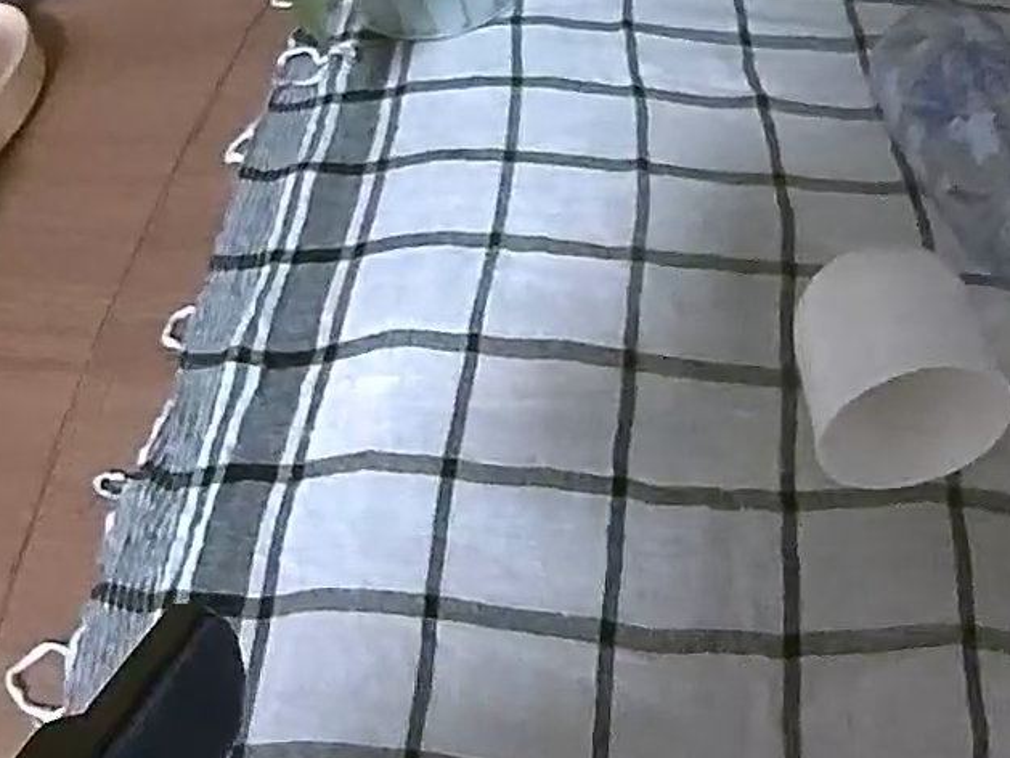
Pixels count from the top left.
Suppose a robot must pull the white cup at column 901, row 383, not push it, so it lines up with the image centre. Which side of the white cup should the gripper hold, right or left?
left
Would a gripper nudging the white cup straight to the image's vertical midline push it left or right?
left
